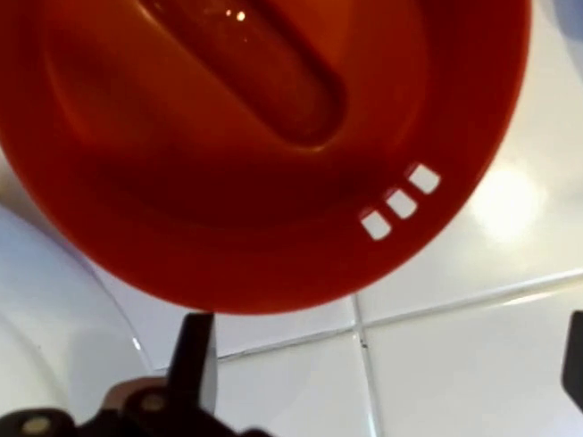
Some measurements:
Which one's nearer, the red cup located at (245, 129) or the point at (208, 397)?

The point at (208, 397)

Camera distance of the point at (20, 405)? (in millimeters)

222 mm

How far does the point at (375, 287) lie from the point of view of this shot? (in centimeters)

23.7 cm

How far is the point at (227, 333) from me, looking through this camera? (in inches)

9.3 in

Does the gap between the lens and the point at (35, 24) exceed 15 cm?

Yes

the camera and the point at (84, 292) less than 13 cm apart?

No

